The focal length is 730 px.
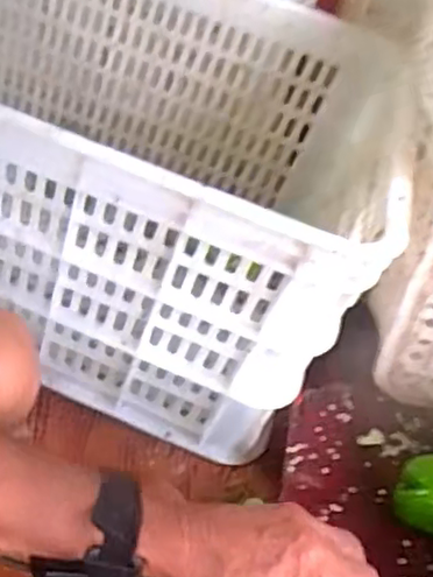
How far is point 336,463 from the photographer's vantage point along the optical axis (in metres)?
0.638

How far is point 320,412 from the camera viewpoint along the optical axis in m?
0.661

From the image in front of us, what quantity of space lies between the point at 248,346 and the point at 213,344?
0.093 feet

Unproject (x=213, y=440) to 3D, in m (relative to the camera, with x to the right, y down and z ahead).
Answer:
(-0.005, 0.130, 0.662)

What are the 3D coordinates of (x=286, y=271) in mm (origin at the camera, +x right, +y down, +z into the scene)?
(46, -13, 493)

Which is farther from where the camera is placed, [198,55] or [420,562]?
[198,55]

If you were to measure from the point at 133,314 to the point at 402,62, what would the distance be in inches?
14.13

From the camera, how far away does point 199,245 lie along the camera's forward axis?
19.97 inches

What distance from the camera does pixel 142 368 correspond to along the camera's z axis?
2.058 ft

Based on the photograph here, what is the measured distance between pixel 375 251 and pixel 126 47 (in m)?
0.463

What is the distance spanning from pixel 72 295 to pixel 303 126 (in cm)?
36.8

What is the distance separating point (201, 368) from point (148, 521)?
16.3cm

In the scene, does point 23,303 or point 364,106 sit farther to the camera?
point 364,106

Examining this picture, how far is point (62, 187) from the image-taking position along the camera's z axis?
1.661 feet

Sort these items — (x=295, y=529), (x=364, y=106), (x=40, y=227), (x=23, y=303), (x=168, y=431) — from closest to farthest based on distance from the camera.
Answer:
(x=295, y=529)
(x=40, y=227)
(x=23, y=303)
(x=168, y=431)
(x=364, y=106)

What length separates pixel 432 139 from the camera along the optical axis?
609mm

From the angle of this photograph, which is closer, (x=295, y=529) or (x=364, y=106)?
(x=295, y=529)

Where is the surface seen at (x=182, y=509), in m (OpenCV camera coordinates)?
(-0.023, 0.137, 0.477)

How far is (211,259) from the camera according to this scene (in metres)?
0.512

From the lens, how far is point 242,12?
744mm

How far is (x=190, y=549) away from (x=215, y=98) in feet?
1.709

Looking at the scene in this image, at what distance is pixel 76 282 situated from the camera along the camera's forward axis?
22.33 inches

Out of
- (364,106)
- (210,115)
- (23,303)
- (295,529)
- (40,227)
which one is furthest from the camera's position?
(210,115)
